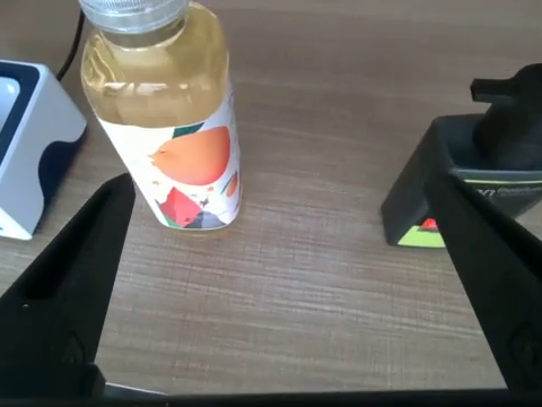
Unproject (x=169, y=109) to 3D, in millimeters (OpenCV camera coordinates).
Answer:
(-39, -36, 139)

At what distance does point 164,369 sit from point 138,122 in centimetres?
15.2

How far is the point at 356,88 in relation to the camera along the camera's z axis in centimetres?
33.2

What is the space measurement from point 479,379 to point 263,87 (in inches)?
10.48

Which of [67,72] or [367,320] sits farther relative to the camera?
[67,72]

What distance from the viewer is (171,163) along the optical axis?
0.166 m

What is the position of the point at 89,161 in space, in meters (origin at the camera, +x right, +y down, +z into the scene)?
(-0.142, -0.033, 0.281)

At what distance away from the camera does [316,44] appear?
35.9 centimetres

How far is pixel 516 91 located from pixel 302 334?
0.551 feet

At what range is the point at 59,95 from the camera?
0.246m

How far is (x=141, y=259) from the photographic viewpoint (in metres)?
0.250

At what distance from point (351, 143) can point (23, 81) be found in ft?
0.791

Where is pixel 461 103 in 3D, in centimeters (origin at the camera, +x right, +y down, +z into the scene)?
(16.3, -8.6, 32.5)

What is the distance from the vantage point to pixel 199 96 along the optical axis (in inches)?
5.55

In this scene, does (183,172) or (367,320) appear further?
(367,320)

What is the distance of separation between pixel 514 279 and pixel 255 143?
23.9 centimetres

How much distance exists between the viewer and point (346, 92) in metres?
0.330

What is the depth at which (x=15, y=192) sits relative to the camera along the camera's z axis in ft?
0.725

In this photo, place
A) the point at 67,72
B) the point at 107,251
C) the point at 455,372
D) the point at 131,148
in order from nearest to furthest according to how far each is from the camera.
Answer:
the point at 107,251 → the point at 131,148 → the point at 455,372 → the point at 67,72

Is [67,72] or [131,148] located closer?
[131,148]

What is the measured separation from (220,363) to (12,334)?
0.576 ft

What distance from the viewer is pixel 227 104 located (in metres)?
0.160

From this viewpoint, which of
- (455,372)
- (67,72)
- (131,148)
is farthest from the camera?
(67,72)
